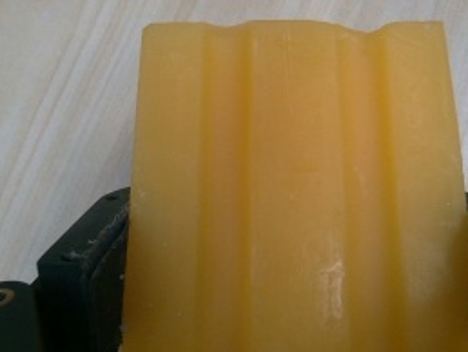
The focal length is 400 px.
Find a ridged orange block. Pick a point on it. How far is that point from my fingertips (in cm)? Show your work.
Where the fingertips would meet: at (287, 211), depth ≈ 11.4 cm
Ridged orange block: at (300, 280), depth ≈ 7.4 cm
Forward = object depth - fingertip depth = 7.4 - 11.4 = -4.0 cm
Right of the fingertips ≈ -0.1 cm
Down from the fingertips ≈ 1.0 cm
Straight-line distance = √(forward² + right² + down²) = √((-4.0)² + (-0.1)² + 1.0²) = 4.1 cm
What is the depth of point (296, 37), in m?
0.08
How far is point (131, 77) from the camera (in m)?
0.14
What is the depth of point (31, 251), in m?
0.13
